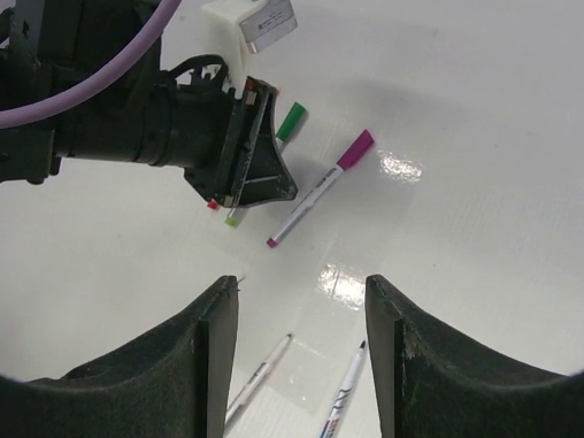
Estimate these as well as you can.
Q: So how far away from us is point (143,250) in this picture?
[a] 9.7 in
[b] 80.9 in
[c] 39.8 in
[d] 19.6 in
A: d
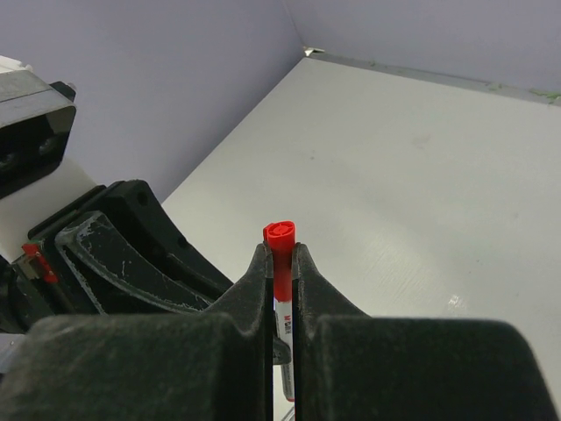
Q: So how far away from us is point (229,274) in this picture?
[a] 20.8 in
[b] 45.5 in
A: a
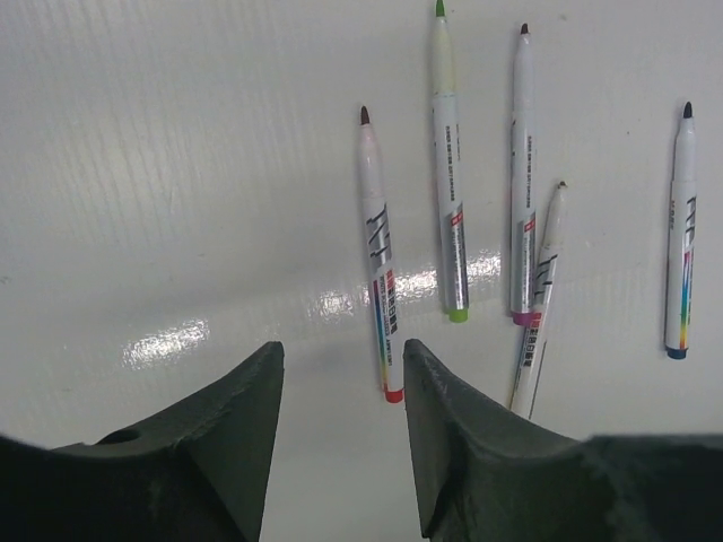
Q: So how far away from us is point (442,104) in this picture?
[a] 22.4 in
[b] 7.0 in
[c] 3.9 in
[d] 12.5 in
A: b
